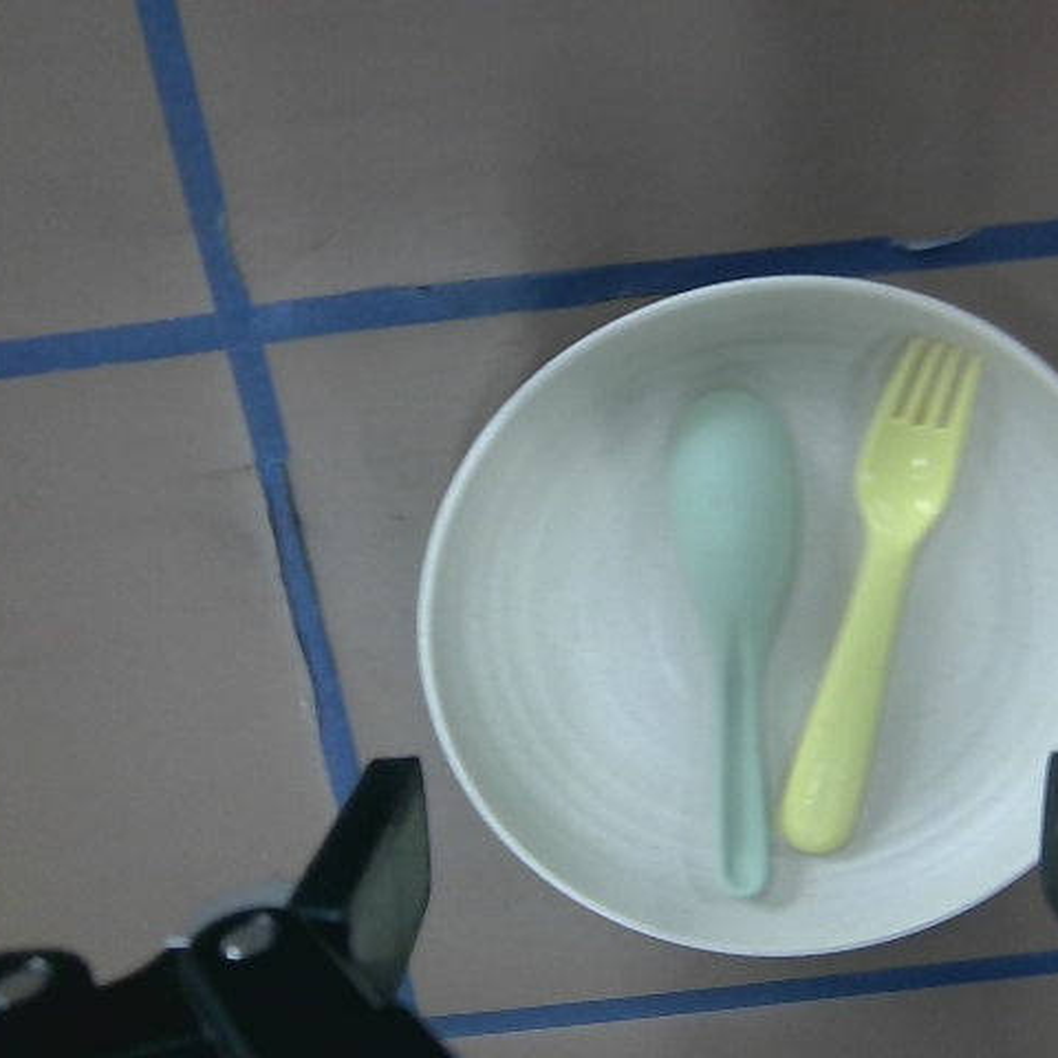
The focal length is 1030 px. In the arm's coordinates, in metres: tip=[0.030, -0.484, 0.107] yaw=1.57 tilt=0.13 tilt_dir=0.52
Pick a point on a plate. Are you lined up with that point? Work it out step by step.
Plate: pixel (565, 660)
Where the gripper would land: (679, 510)
Error right in the picture ≈ -0.035 m
Error up in the picture ≈ -0.047 m
Picture right, in the arm's axes = (cos(yaw), sin(yaw)) = (cos(1.57), sin(1.57)) = (0.001, 1.000)
Picture up, in the arm's axes = (-sin(yaw), cos(yaw)) = (-1.000, 0.001)
Move = error right * picture right + error up * picture up = -0.035 * (0.001, 1.000) + (-0.047) * (-1.000, 0.001) = (0.047, -0.035) m
Goal = tip + move = (0.030, -0.484) + (0.047, -0.035) = (0.077, -0.519) m
Length of the move = sqrt(0.047^2 + (-0.035)^2) = 0.059 m
Lined up (within 0.02 m)? 0.059 >= 0.02, so no
